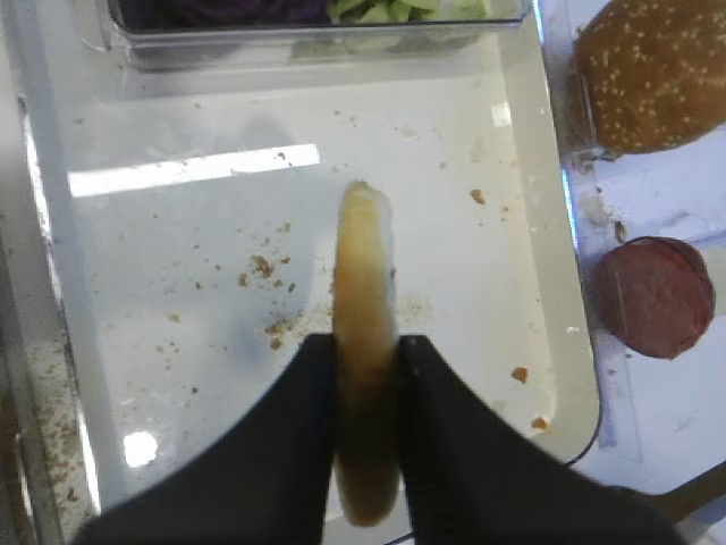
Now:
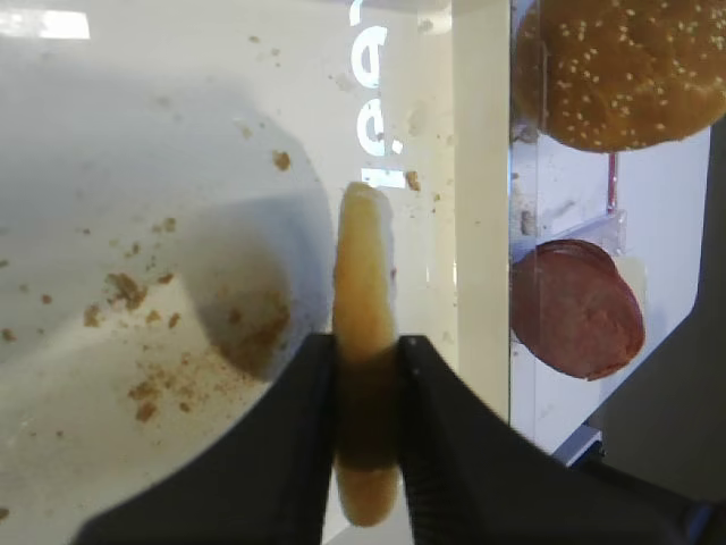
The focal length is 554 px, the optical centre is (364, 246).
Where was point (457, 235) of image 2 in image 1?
[532, 240]
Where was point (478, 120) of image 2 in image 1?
[532, 144]
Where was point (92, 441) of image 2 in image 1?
[245, 356]
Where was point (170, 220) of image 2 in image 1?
[287, 224]
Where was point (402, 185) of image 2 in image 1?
[467, 200]
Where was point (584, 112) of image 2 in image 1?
[620, 122]
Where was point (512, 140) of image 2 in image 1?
[561, 154]
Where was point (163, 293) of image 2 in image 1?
[284, 269]
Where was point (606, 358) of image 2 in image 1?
[678, 334]
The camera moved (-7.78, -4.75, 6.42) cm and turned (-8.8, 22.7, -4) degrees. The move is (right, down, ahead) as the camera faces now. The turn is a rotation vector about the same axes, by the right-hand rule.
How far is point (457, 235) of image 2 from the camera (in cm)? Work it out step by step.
Match in image 1: (532, 240)
Lens distortion: small
Without the rotation = (532, 240) rotated by (8.8, -22.7, 4) degrees = (311, 159)
Parallax in x = 311 - 457 = -146 px
Pixels from centre = 311 - 364 = -53 px
Depth = (focal length · move right - pixels from centre · move ahead) / parallax = (554 · (-7.78) - (-53) · 6.42) / (-146) = (-4310.12 - (-340.26)) / (-146) = -3969.86 / (-146) = 27.2 cm
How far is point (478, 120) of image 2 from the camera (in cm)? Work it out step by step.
Match in image 1: (532, 144)
Lens distortion: small
Without the rotation = (532, 144) rotated by (8.8, -22.7, 4) degrees = (319, 63)
Parallax in x = 319 - 478 = -159 px
Pixels from centre = 319 - 364 = -45 px
Depth = (focal length · move right - pixels from centre · move ahead) / parallax = (554 · (-7.78) - (-45) · 6.42) / (-159) = (-4310.12 - (-288.9)) / (-159) = -4021.22 / (-159) = 25.3 cm
